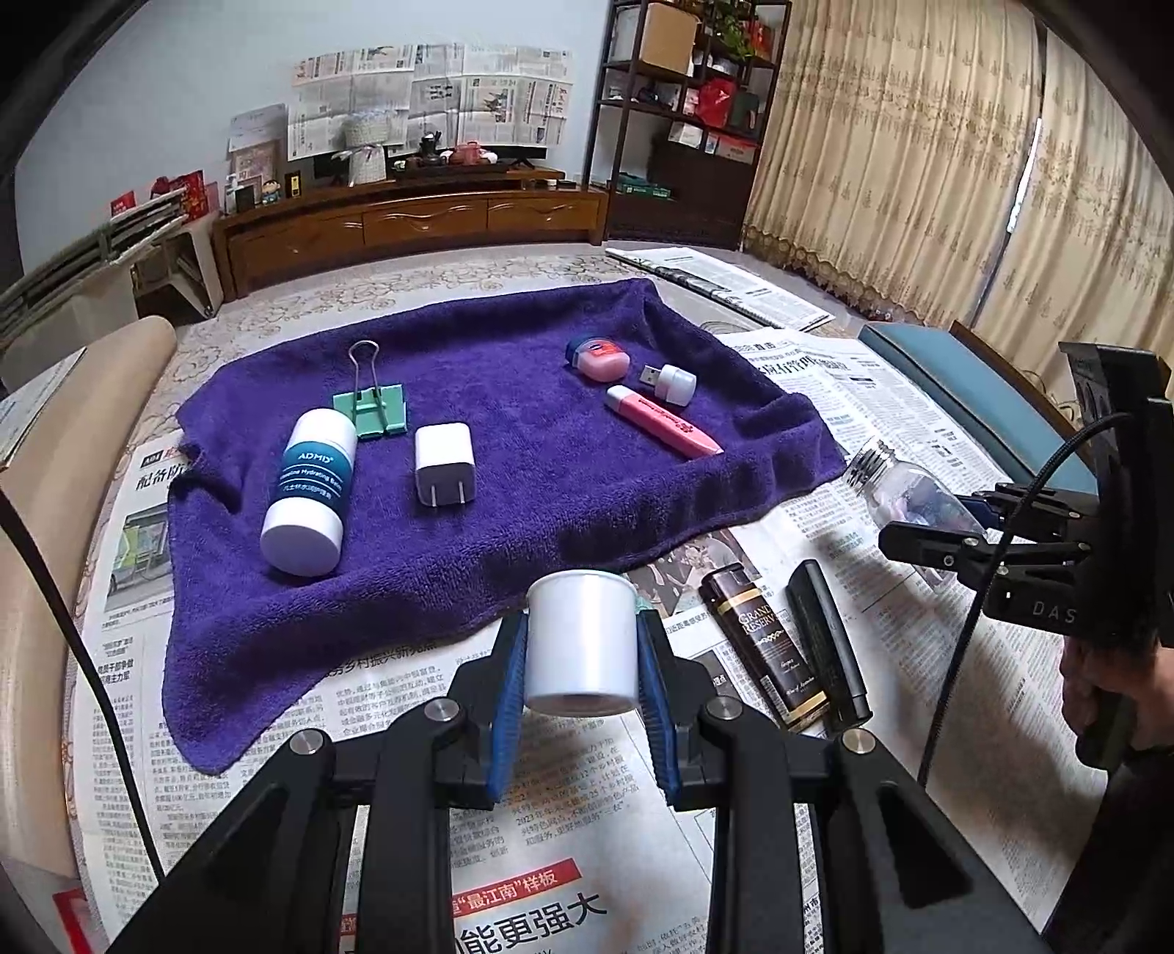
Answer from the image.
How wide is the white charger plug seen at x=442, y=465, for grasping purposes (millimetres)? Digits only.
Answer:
26
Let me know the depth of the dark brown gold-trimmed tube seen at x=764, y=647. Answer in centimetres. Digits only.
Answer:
16.6
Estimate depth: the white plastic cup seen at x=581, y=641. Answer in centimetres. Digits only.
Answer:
9.7
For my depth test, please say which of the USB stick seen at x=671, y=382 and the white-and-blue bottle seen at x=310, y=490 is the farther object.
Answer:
USB stick
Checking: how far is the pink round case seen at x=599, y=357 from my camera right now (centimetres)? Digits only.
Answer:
27.9
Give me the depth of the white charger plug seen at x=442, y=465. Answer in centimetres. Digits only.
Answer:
18.7
